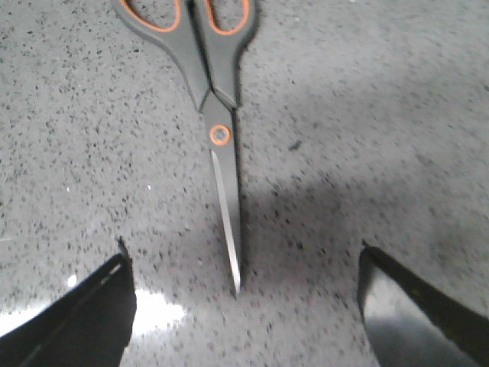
the scissors fingertip range: 14 cm
